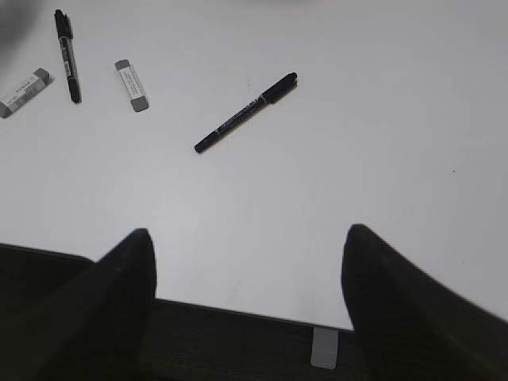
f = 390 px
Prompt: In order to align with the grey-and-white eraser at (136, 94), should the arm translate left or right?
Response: left

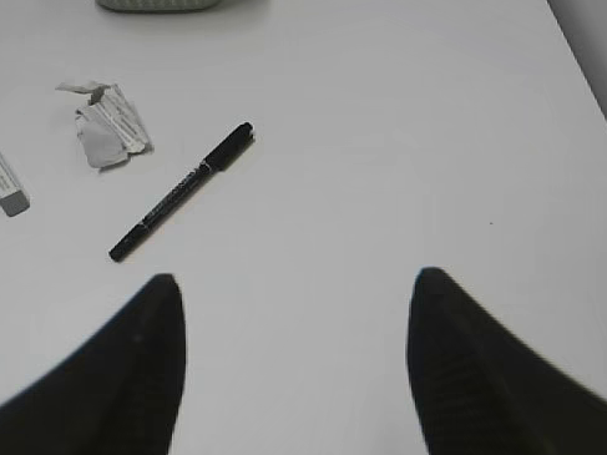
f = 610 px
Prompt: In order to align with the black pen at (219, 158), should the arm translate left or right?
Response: left

